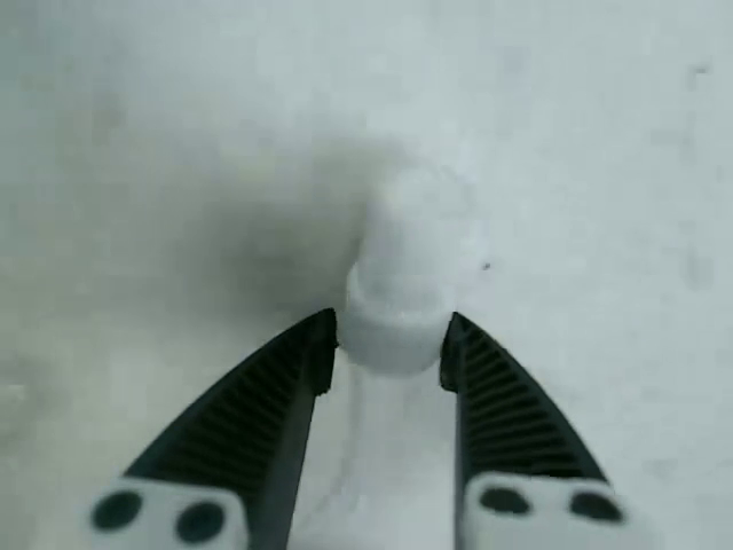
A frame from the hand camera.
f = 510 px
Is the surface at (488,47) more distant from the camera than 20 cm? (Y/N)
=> N.
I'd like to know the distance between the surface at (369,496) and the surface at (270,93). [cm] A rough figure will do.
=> Approx. 13 cm.
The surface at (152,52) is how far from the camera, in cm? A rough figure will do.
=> Approx. 10 cm.
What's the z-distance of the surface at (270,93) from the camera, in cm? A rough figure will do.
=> Approx. 11 cm.
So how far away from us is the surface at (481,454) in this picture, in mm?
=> Approx. 90 mm.
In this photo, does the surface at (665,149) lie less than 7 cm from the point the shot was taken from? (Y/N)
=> N.
